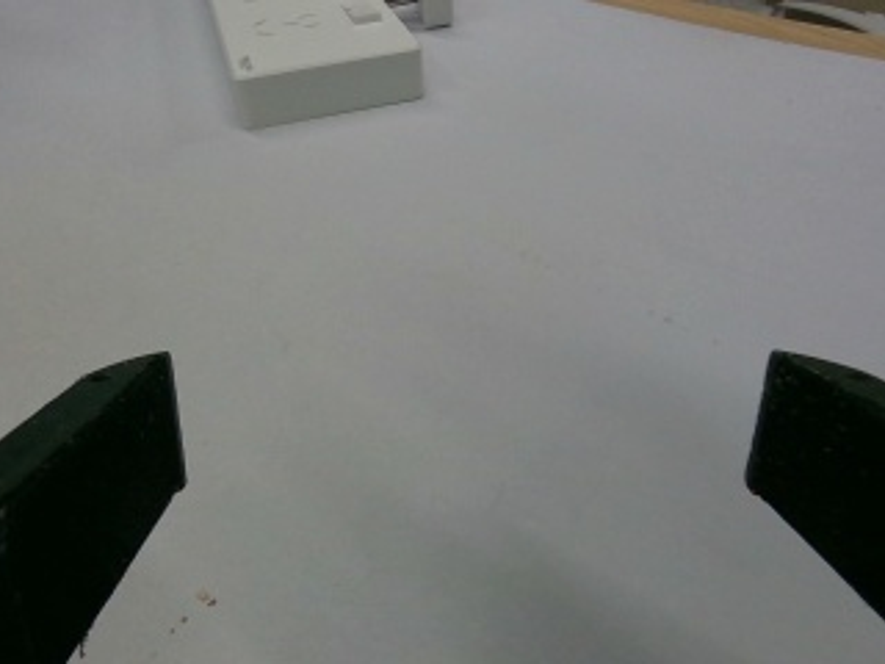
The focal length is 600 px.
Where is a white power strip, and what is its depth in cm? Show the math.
Location: (322, 53)
Edges: (228, 65), (408, 32)
Apparent span = sqrt((408 - 228)^2 + (65 - 32)^2) = 183 px
Real span ≈ 8.3 cm
Depth = focal length * real span / apparent span = 600 * 8.3 / 183 = 27.2 cm
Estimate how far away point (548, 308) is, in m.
0.191
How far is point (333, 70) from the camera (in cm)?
26.5
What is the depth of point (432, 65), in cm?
31.2
